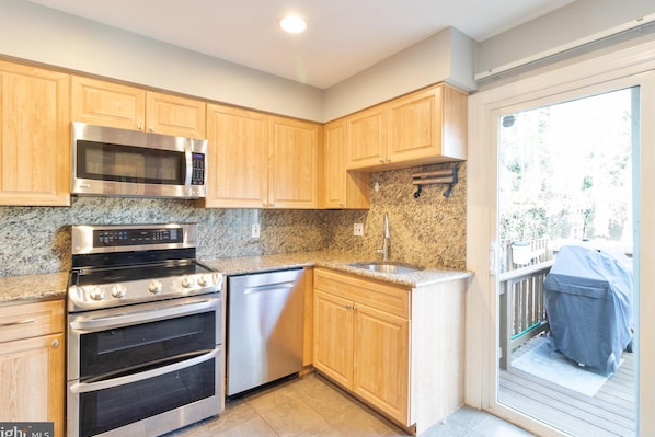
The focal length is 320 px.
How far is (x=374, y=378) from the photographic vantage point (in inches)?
83.0

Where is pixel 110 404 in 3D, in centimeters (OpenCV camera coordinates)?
(-117, 100, 177)

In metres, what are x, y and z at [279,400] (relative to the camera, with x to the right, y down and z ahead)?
(-0.34, 1.28, 2.31)

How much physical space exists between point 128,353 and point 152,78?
1729mm

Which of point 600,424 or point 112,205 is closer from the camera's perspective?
point 600,424

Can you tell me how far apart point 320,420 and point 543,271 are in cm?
174

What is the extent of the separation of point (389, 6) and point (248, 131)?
4.51 ft

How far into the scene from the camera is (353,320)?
2.27 metres

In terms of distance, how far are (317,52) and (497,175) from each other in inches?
60.5

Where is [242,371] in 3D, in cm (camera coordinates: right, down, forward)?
(-59, 107, 228)

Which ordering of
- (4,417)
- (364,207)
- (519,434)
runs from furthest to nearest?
(364,207), (519,434), (4,417)

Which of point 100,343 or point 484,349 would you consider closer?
point 100,343

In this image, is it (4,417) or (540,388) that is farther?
(540,388)

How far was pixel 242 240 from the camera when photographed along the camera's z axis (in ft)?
9.52

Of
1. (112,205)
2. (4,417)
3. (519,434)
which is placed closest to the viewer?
(4,417)

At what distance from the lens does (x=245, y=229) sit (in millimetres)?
2923

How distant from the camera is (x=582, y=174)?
72.6 inches

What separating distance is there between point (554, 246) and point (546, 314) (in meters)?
0.48

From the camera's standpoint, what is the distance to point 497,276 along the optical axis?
212 cm

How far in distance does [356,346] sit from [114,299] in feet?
4.92

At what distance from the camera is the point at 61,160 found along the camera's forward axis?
194 centimetres

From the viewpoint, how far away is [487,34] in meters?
2.07

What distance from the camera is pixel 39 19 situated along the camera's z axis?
5.96 ft
